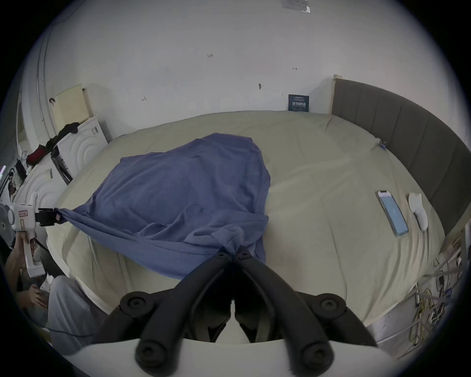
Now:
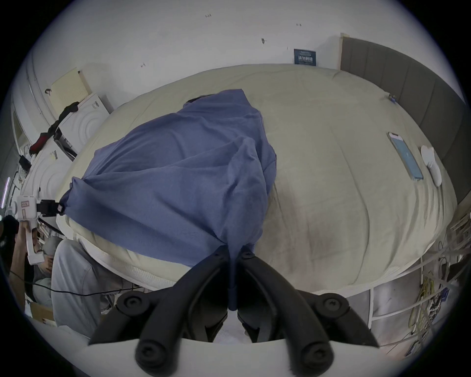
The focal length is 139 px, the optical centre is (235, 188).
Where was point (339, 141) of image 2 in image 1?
[328, 219]
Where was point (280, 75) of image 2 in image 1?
[276, 132]
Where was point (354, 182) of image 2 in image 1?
[338, 263]
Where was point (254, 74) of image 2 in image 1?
[251, 128]
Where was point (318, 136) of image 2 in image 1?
[310, 217]
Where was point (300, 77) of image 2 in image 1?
[295, 134]
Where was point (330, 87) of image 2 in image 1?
[323, 145]
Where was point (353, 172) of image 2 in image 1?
[337, 252]
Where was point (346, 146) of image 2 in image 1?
[334, 224]
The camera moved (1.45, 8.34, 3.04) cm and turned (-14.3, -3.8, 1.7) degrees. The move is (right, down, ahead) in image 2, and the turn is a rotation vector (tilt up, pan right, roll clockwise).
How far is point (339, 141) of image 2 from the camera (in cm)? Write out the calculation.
Match in image 1: (328, 219)
Lens distortion: too large to triangulate
Depth ≈ 19.7 cm
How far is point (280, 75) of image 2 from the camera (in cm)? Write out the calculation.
Match in image 1: (276, 132)
Lens distortion: too large to triangulate
Depth ≈ 41.6 cm
